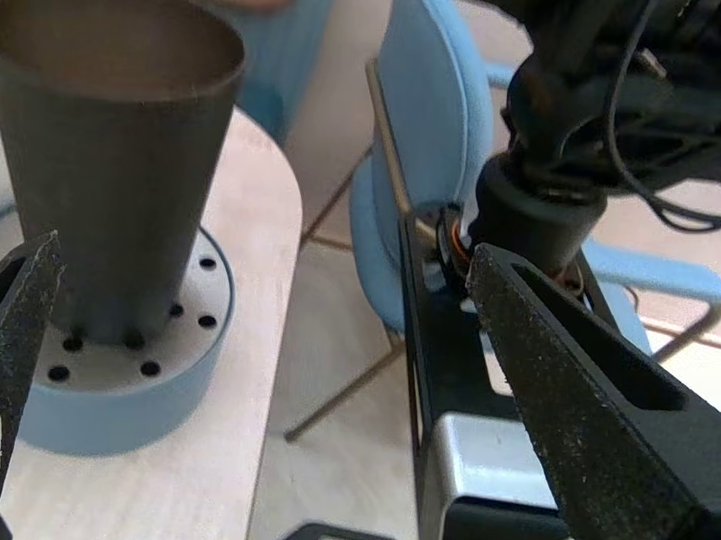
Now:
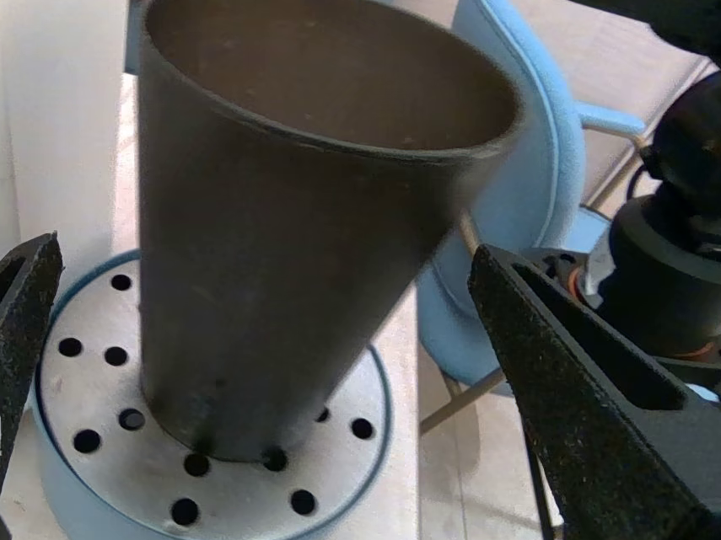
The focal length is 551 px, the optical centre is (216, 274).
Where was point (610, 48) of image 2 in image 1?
hidden
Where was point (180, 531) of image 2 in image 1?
[57, 386]
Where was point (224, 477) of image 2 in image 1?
[92, 352]
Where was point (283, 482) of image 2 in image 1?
[138, 356]
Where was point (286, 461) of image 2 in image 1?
[143, 343]
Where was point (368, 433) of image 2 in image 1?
[210, 324]
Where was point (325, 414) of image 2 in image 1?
[177, 311]
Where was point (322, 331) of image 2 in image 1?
[127, 227]
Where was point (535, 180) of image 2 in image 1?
[449, 141]
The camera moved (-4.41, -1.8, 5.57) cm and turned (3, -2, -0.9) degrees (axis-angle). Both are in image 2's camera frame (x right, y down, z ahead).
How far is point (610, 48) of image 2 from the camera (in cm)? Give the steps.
In image 1: hidden, so can't triangulate
Depth ≈ 109.5 cm
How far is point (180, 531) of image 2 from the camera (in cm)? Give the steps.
In image 1: (57, 386)
Lens distortion: small
With the camera's turn undone = (57, 386) rotated by (-3, 2, 0.9) degrees = (74, 413)
Disparity in y = 413 - 531 = -118 px
Pixels from centre = 413 - 274 = 139 px
Depth = (focal length · move down - pixels from centre · move ahead) / disparity = (551 · (-1.8) - 139 · 5.57) / (-118) = (-991.8 - 774.23) / (-118) = -1766.03 / (-118) = 15.0 cm
